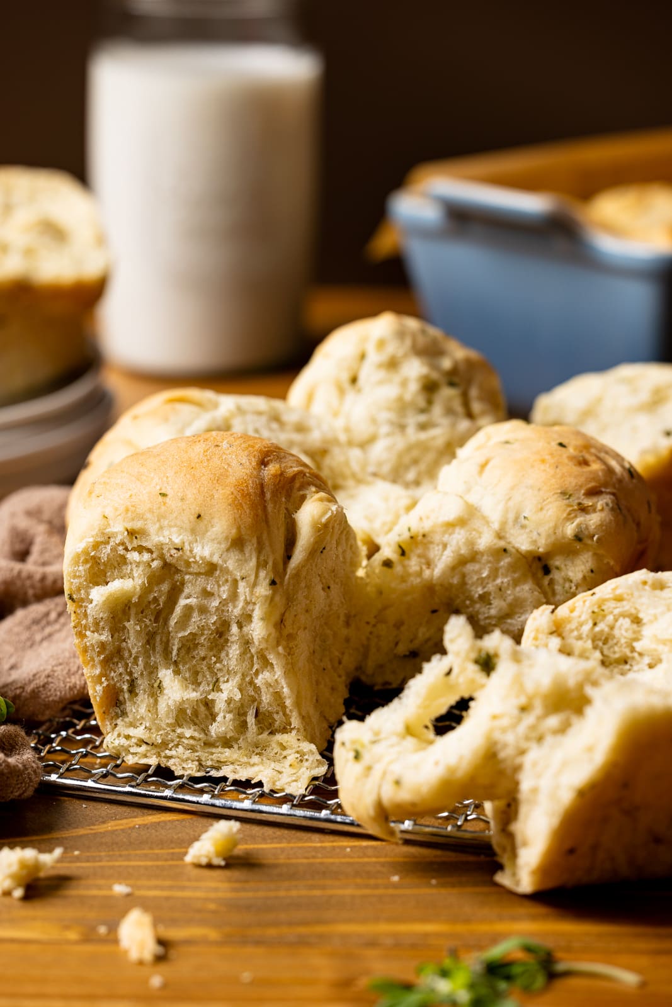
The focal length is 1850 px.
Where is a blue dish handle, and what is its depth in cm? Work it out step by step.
Pixel: (502, 204)
Edges: (423, 189), (576, 221)
Size in the image = sqrt((576 - 423)^2 + (221 - 189)^2) = 156 px
Real size: about 5.0 cm
Distance from the camera = focal length * real size / size in the image = 1850 * 5.0 / 156 = 59.3 cm
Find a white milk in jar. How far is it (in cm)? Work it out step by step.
Pixel: (203, 201)
Edges: (203, 372), (206, 43)
Size in the image = sqrt((206 - 203)^2 + (372 - 43)^2) = 329 px
Real size: about 11.7 cm
Distance from the camera = focal length * real size / size in the image = 1850 * 11.7 / 329 = 65.8 cm
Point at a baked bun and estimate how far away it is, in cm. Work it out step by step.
Pixel: (213, 607)
Edges: (186, 438), (243, 776)
Size in the image = sqrt((243 - 186)^2 + (776 - 438)^2) = 343 px
Real size: about 7.4 cm
Distance from the camera = focal length * real size / size in the image = 1850 * 7.4 / 343 = 39.9 cm
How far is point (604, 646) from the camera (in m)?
0.386
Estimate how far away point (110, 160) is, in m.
0.661
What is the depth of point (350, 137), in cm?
84.7
